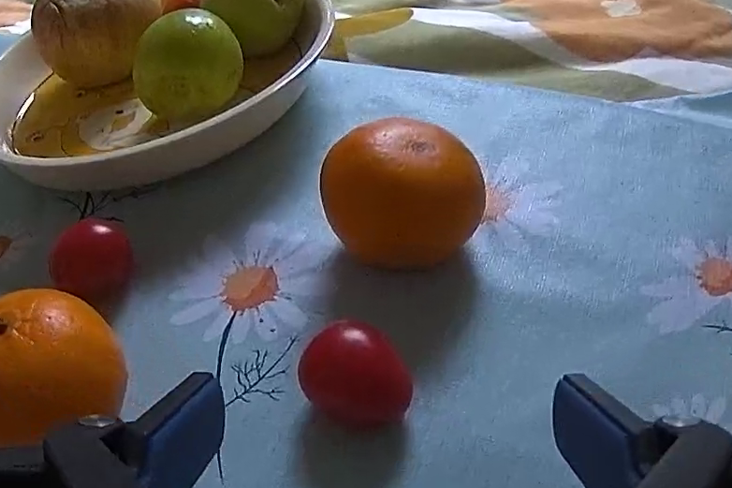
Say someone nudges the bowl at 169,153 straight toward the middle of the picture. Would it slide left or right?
right

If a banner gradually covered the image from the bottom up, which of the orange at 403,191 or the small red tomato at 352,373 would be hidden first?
the small red tomato

